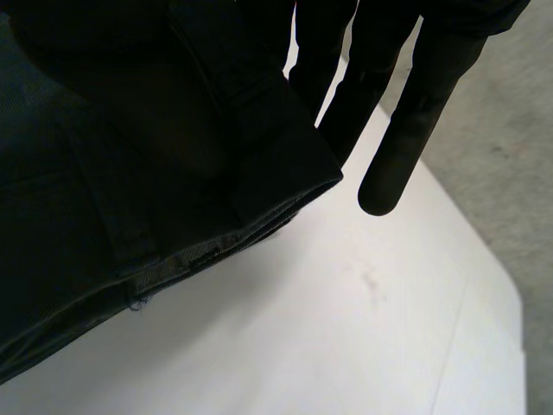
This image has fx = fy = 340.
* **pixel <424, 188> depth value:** 561 mm
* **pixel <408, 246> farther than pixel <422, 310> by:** 54 mm
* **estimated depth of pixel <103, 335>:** 168 mm
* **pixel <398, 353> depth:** 298 mm
